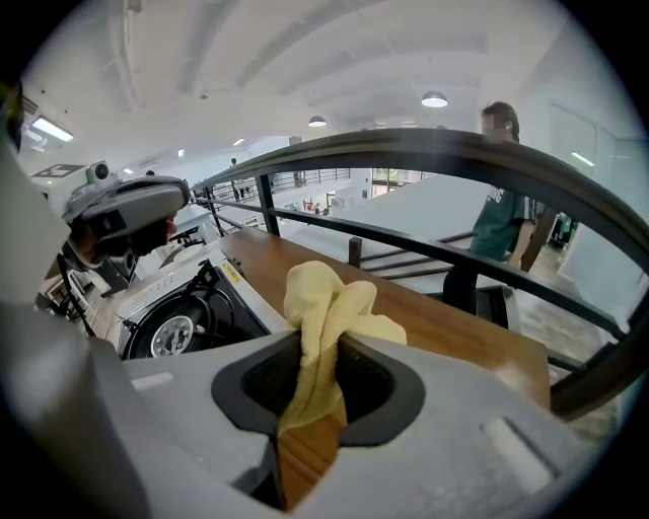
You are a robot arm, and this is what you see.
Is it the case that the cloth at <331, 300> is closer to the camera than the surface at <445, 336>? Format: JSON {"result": true}
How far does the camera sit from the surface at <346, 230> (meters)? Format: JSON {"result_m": 0.43}
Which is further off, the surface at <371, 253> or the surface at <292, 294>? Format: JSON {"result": "surface at <371, 253>"}
